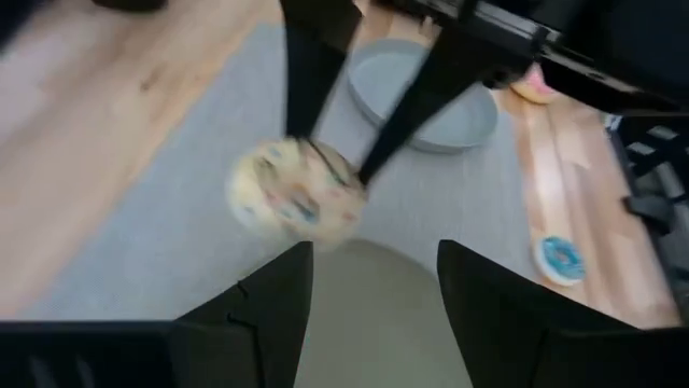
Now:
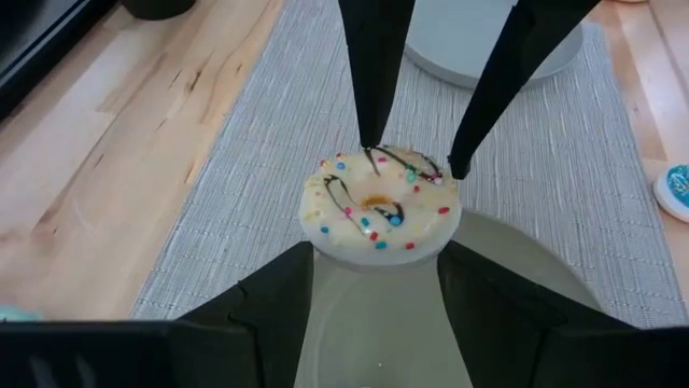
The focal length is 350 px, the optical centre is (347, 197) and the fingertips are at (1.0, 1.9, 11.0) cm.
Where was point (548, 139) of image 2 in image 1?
[460, 197]
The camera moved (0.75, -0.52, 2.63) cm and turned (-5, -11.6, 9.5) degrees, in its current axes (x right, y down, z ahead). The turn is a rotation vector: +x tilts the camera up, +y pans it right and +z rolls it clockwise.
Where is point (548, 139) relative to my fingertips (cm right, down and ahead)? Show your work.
Same point in image 1: (460, 197)
Lens distortion: small
With the camera's turn undone = (460, 197) rotated by (5, 11.6, -9.5) degrees = (541, 138)
Disparity in x = 541 - 548 = -7 px, too small to triangulate
Estimated depth ≈ 30.6 cm
Right of the camera ≈ 17.8 cm
Down from the camera ≈ -5.1 cm
Offset = (right, down, depth) - fingertips = (17.8, -5.1, 30.6) - (1.0, 1.9, 11.0) = (16.8, -7.0, 19.6) cm
Between the fingers? no
